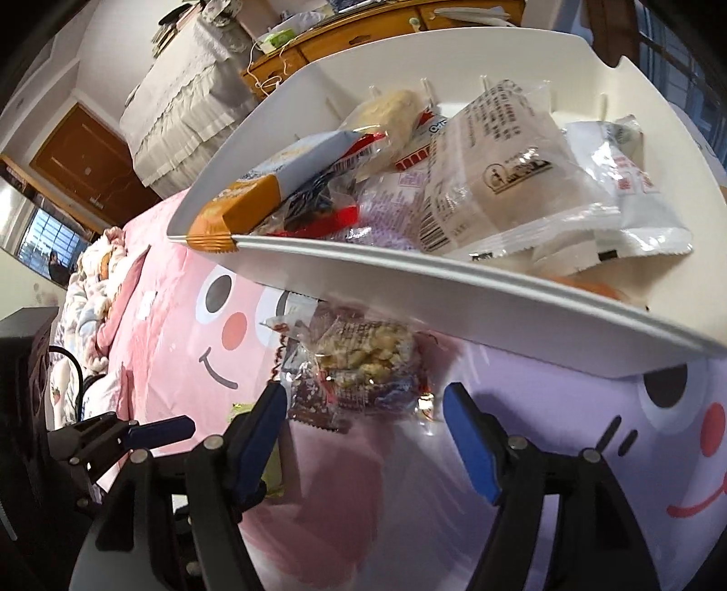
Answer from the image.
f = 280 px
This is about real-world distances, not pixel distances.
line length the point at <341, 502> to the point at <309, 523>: 3 centimetres.
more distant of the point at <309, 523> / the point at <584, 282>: The point at <309, 523>.
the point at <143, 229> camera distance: 98 centimetres.
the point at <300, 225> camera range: 15 centimetres.
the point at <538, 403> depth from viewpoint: 11 centimetres.
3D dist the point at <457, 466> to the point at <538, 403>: 5 centimetres.
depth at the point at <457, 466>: 12 centimetres.
